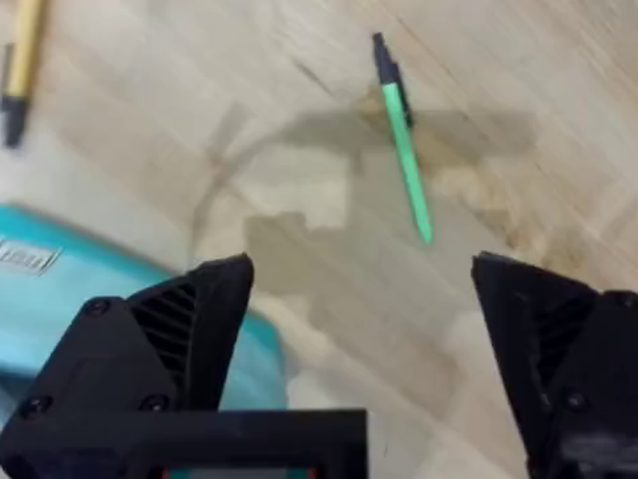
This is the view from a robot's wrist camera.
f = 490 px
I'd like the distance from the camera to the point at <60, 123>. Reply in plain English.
Maybe 33 centimetres.

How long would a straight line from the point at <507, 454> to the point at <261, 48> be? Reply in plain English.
Straight line: 36 centimetres.

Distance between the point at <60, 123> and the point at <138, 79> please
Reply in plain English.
Looks like 6 centimetres.

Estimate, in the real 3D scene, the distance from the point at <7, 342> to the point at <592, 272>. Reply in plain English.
I'd say 37 centimetres.

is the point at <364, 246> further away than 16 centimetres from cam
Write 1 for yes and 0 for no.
1

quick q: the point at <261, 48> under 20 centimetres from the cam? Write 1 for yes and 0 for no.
0

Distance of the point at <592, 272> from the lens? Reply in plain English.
The point at <592, 272> sits about 35 centimetres away.

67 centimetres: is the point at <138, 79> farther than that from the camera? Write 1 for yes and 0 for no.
0

